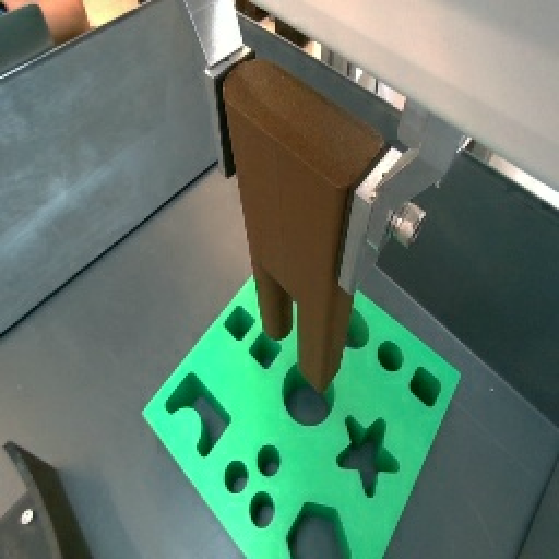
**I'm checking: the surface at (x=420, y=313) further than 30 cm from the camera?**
yes

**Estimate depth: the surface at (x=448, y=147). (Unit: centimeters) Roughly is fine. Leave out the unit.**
9

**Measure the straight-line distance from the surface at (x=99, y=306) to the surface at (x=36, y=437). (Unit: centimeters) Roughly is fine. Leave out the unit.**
14

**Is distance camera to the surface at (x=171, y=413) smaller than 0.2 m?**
no

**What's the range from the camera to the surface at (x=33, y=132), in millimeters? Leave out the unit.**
454

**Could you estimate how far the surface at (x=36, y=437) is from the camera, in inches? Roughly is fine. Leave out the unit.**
15

